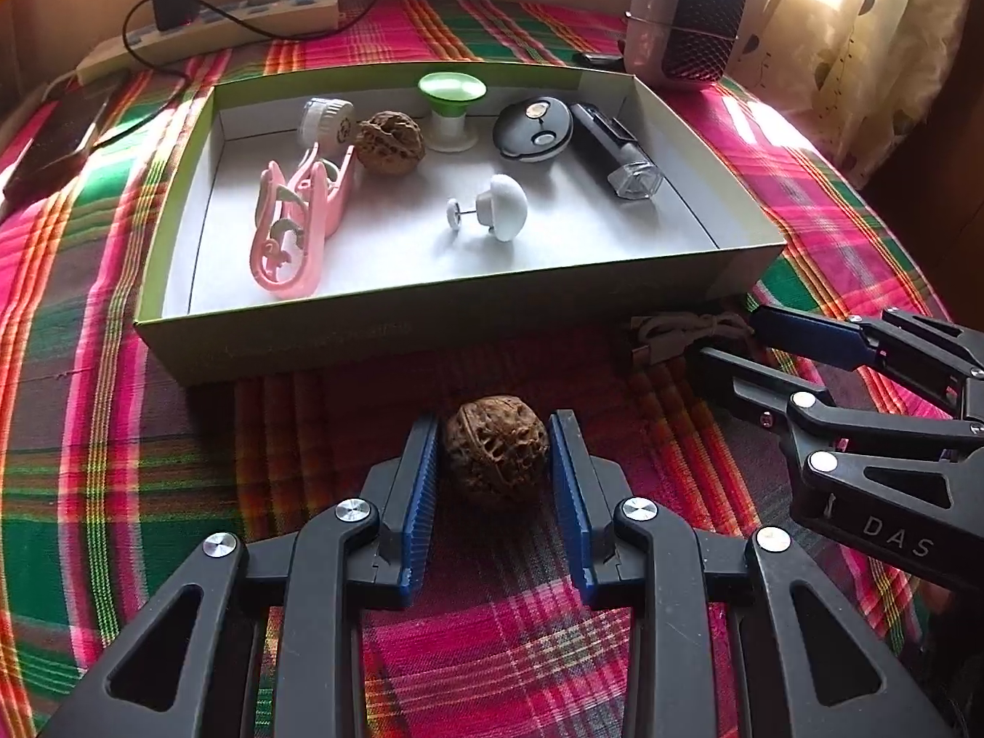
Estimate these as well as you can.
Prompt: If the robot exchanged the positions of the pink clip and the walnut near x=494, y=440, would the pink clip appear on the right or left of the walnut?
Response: right

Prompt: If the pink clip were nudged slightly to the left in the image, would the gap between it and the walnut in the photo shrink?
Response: no

